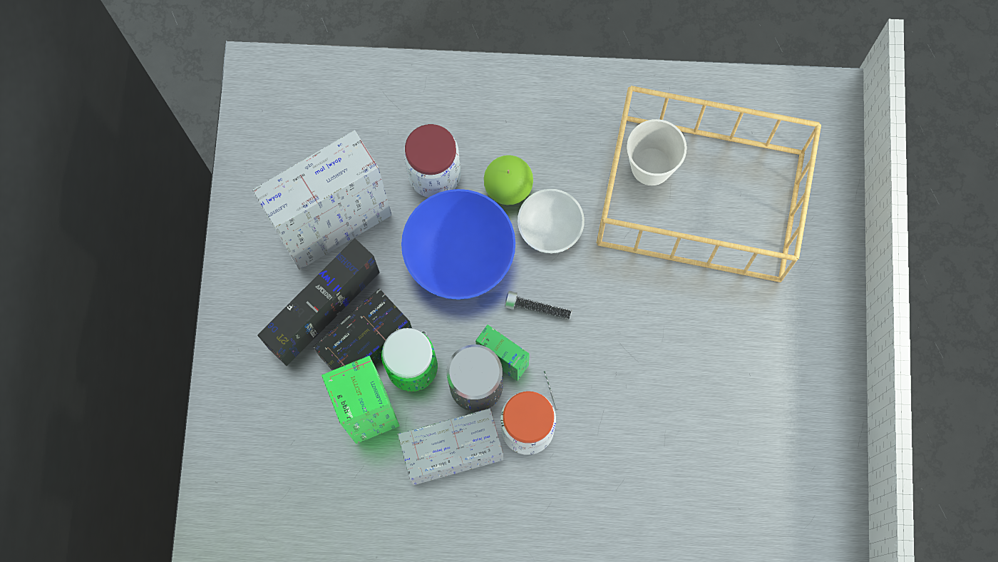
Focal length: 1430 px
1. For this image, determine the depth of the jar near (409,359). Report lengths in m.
1.90 meters
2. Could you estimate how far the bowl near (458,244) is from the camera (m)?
2.04 meters
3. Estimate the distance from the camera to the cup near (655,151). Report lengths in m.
2.07 meters
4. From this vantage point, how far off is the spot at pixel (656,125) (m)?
2.01 meters
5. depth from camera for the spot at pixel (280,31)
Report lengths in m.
2.94 meters
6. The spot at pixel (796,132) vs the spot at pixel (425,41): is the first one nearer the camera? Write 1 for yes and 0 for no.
1
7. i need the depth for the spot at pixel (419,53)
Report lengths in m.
2.12 meters
